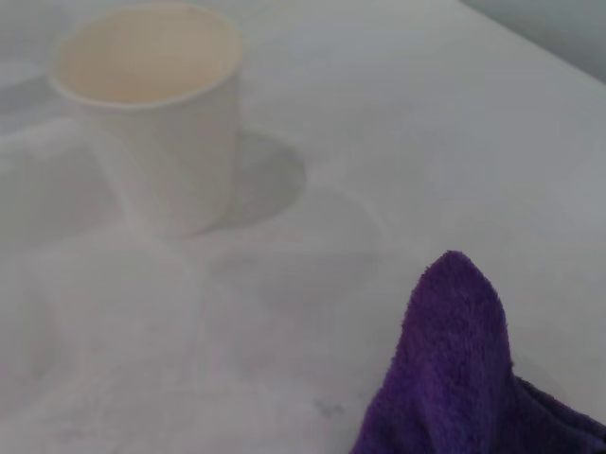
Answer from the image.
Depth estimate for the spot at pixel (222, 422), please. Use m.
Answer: Estimated at 0.21 meters.
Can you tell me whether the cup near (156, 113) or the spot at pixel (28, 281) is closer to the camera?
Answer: Closer: the cup near (156, 113)
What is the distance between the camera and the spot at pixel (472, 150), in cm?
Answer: I'd estimate 31 centimeters.
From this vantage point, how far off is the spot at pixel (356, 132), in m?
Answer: Roughly 0.32 meters.
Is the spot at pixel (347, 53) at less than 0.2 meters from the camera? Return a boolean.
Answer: false
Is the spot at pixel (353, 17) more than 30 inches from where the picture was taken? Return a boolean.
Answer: false
